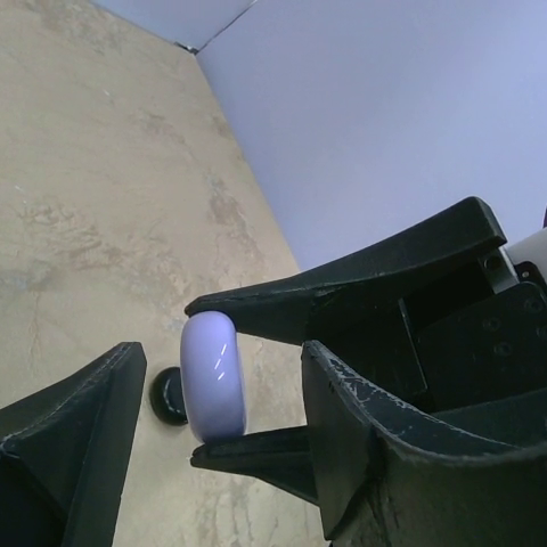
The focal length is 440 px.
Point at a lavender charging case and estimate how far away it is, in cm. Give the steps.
Location: (212, 382)
Endpoints: (204, 312), (219, 440)
Size in pixels = sqrt((219 - 204)^2 + (440 - 312)^2) = 129 px
Real size: about 4.3 cm
Distance from the camera = focal length * real size / size in pixels = 440 * 4.3 / 129 = 14.7 cm
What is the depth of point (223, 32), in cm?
77.9
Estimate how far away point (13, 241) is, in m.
0.323
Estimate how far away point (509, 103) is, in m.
0.595
